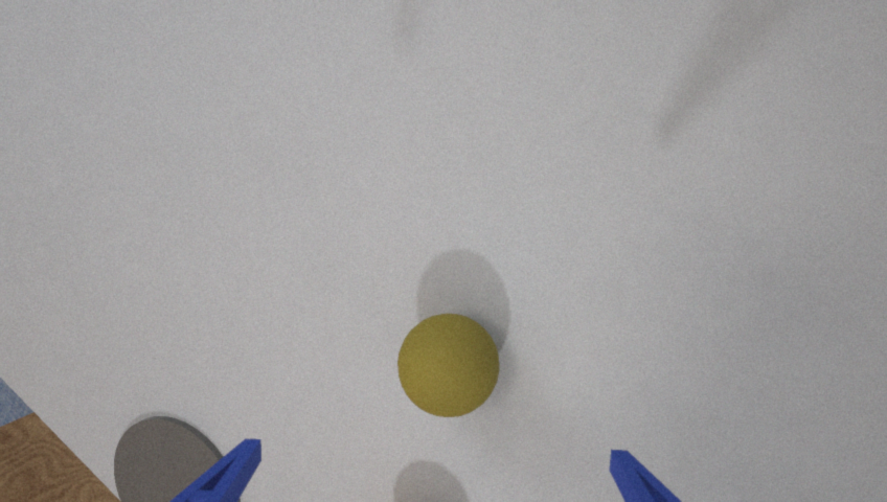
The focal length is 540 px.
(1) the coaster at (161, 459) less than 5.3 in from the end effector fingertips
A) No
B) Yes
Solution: A
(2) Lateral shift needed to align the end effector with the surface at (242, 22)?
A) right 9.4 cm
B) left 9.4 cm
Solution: B
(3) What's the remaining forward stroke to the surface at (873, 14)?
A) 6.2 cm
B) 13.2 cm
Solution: A
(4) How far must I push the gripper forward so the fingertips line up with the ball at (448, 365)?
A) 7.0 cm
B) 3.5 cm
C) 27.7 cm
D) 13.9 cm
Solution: A
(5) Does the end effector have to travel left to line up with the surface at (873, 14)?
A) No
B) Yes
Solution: A
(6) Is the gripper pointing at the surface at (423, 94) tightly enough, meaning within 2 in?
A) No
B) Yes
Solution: A
